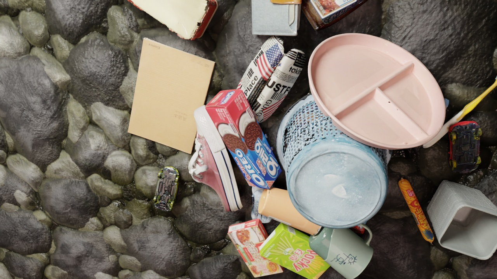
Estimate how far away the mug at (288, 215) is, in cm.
72.7
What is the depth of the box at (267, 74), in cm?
67.3
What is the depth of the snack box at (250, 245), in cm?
80.9
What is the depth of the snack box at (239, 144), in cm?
68.0
